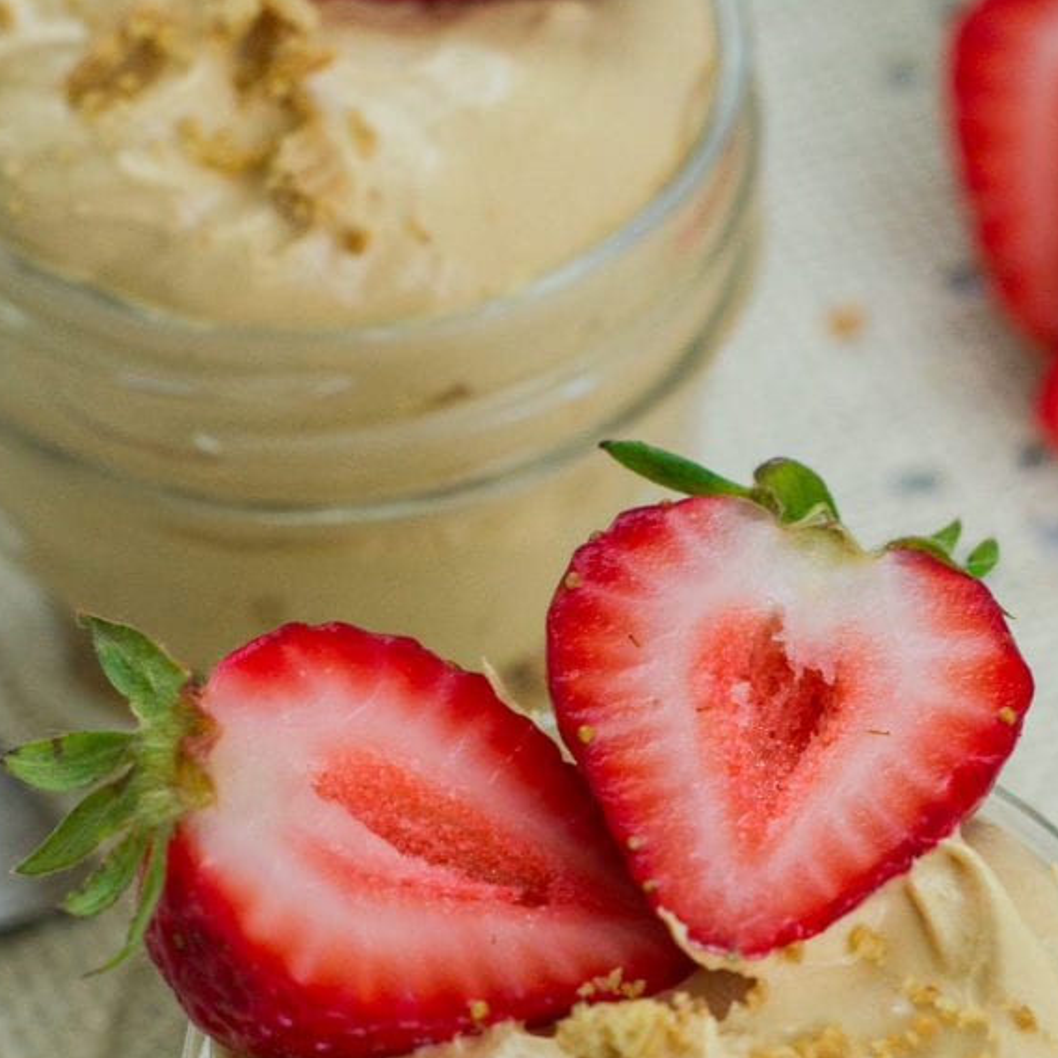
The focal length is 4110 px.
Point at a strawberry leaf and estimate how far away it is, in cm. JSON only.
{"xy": [119, 778], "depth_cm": 27.3}
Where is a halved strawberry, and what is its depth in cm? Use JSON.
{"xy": [348, 845], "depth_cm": 27.5}
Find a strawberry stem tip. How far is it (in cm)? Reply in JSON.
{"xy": [791, 499], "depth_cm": 28.4}
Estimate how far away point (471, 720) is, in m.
0.28
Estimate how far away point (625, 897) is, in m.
0.28
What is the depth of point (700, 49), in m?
0.36
